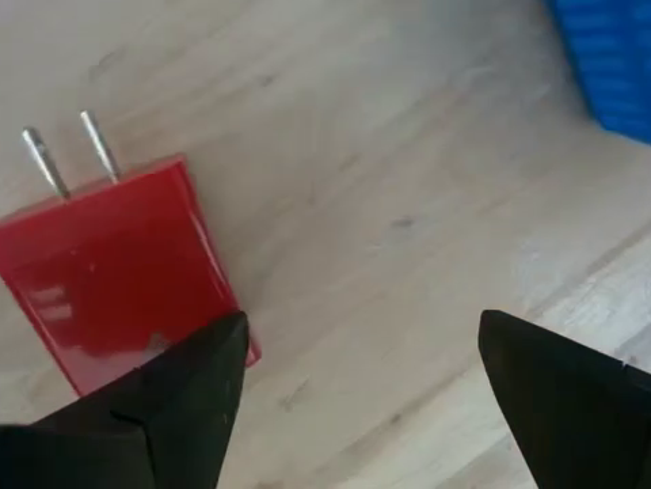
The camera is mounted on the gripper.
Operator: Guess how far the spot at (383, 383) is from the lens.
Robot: 164 millimetres from the camera.
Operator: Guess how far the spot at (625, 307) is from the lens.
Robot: 185 millimetres from the camera.
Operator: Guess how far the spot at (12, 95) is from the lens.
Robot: 107 millimetres from the camera.
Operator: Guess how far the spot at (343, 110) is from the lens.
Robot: 130 millimetres from the camera.
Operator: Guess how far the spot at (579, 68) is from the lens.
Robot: 141 millimetres from the camera.
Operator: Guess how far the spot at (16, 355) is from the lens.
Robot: 126 millimetres from the camera.
